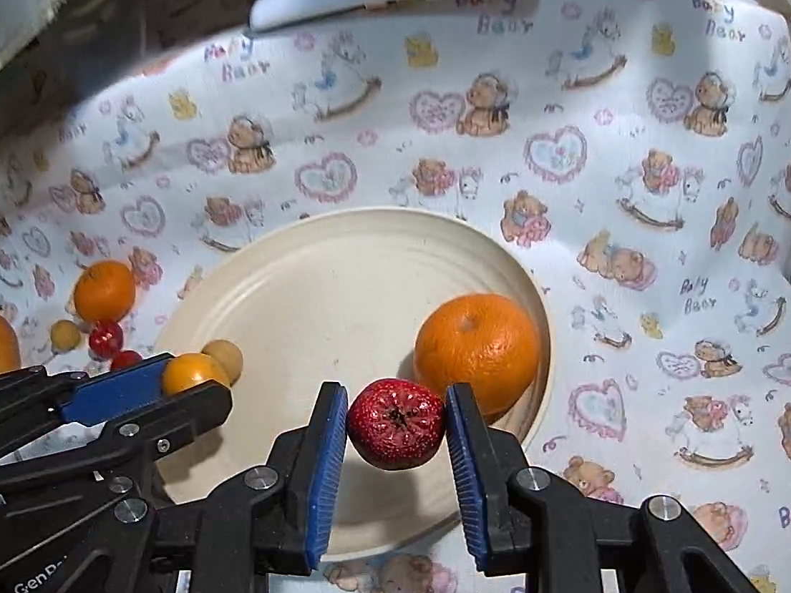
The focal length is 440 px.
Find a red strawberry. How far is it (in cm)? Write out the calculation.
Position in the image: (396, 423)
Edge pixels: (395, 378), (395, 471)
Apparent size = 471 − 378 = 93 px
Physical size ≈ 2.6 cm
Distance = focal length × physical size ÷ apparent size = 440 × 2.6 ÷ 93 = 12.3 cm
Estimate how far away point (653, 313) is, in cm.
23.2
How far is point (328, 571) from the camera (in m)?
0.142
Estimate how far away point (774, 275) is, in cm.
22.8
